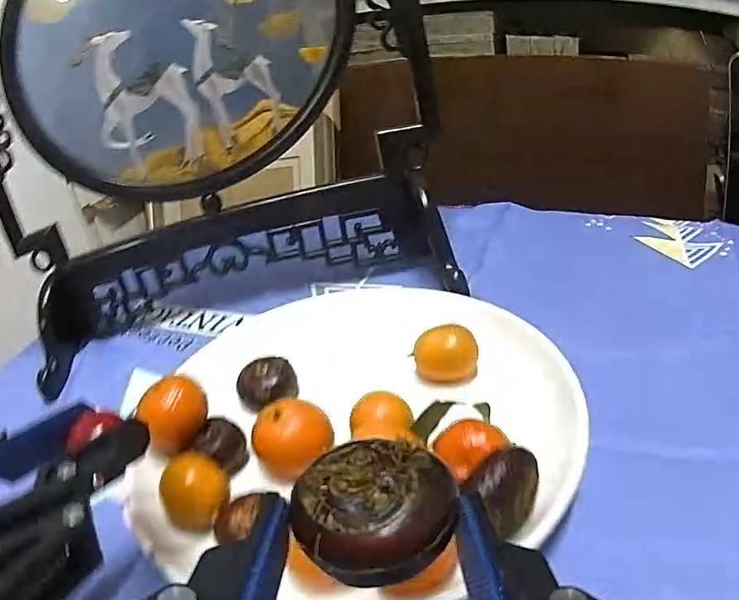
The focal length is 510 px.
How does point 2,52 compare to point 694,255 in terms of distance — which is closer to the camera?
point 2,52

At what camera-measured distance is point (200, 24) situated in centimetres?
34.6

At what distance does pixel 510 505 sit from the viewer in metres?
0.185

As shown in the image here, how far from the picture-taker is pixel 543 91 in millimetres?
951

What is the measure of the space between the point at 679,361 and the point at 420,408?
18.6cm

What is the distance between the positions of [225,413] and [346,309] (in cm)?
11.5

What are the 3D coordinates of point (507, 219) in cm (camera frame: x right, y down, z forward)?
(14.8, -8.9, 52.9)

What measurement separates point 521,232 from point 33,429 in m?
0.458

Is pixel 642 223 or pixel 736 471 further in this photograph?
pixel 642 223

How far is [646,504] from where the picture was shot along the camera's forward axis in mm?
214

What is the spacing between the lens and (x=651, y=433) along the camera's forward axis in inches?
9.98

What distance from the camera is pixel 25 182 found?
1115 millimetres

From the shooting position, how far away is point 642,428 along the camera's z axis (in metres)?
0.259

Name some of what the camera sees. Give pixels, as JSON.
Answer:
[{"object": "dark brown water chestnut", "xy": [370, 511]}]

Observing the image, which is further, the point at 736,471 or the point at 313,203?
the point at 313,203

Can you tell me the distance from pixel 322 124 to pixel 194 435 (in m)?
0.985

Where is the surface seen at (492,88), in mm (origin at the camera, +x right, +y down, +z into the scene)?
(257, -457, 993)

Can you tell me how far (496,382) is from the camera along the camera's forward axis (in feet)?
0.979
